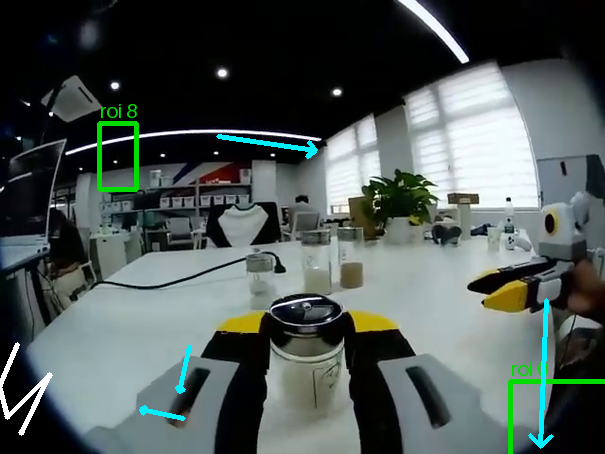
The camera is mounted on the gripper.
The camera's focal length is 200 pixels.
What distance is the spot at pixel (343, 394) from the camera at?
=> The distance from the camera to the spot at pixel (343, 394) is 126 millimeters.
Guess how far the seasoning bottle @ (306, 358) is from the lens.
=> The z-distance from the camera to the seasoning bottle @ (306, 358) is 93 millimeters.
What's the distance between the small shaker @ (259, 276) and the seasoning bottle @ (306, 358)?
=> The segment joining the small shaker @ (259, 276) and the seasoning bottle @ (306, 358) has a length of 220 millimeters.
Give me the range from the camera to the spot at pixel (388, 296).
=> From the viewpoint of this photo, the spot at pixel (388, 296) is 328 millimeters away.
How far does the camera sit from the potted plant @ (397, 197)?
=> The range from the camera to the potted plant @ (397, 197) is 847 millimeters.
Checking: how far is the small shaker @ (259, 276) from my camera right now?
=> The depth of the small shaker @ (259, 276) is 299 millimeters.
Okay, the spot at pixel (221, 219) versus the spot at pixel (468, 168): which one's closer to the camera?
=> For the spot at pixel (221, 219) versus the spot at pixel (468, 168), closer to the camera is the spot at pixel (221, 219).
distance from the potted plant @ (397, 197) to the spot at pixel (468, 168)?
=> In the real scene, the potted plant @ (397, 197) and the spot at pixel (468, 168) are separated by 1754 millimeters, point to point.
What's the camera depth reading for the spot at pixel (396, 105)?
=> The spot at pixel (396, 105) sits 2455 millimeters from the camera.
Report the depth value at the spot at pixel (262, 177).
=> Seen from the camera, the spot at pixel (262, 177) lies at a depth of 5134 millimeters.
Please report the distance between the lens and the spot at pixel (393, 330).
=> By my estimate, the spot at pixel (393, 330) is 76 millimeters from the camera.
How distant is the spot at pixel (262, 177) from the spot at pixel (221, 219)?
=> The distance separating the spot at pixel (221, 219) and the spot at pixel (262, 177) is roughly 4209 millimeters.
